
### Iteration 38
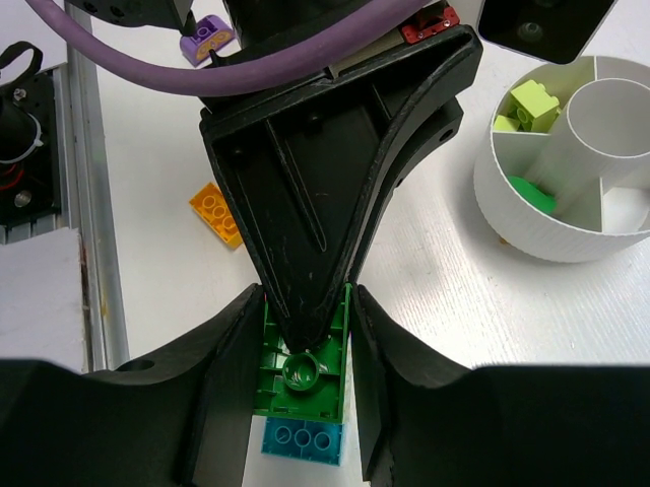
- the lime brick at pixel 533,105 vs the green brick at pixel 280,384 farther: The lime brick.
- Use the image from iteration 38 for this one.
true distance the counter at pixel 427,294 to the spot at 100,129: 42.0 cm.

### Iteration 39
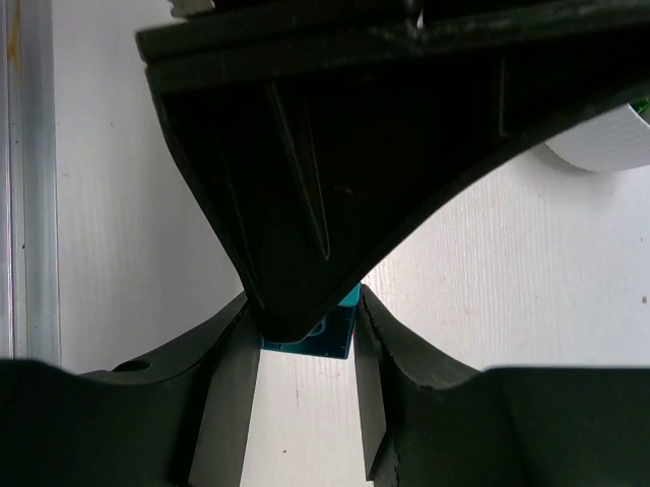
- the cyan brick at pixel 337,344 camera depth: 14.1 cm.
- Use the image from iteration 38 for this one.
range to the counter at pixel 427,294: 35.9 cm.
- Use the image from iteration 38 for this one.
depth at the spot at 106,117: 47.5 cm.
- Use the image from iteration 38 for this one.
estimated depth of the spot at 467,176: 38.8 cm.
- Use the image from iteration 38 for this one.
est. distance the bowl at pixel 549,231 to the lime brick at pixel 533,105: 10.1 cm.
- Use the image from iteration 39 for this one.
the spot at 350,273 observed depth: 10.0 cm.
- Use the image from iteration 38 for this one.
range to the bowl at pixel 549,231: 28.3 cm.
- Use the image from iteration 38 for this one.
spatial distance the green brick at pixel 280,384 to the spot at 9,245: 44.5 cm.
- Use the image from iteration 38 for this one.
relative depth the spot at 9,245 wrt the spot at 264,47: 29.4 cm.
